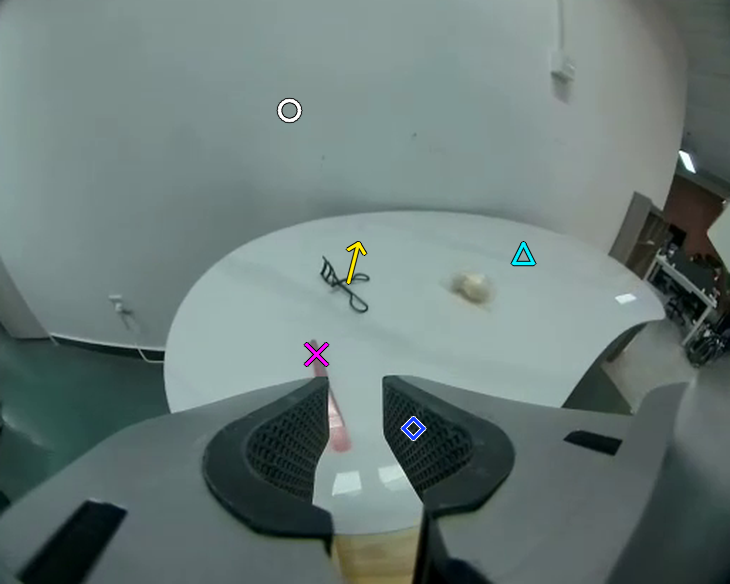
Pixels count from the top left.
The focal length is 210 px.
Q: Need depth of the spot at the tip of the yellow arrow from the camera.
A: 0.425 m
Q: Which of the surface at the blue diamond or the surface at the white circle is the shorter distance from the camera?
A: the surface at the blue diamond
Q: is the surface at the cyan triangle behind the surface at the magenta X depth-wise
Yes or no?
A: yes
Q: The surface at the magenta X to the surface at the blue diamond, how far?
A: 0.157 m
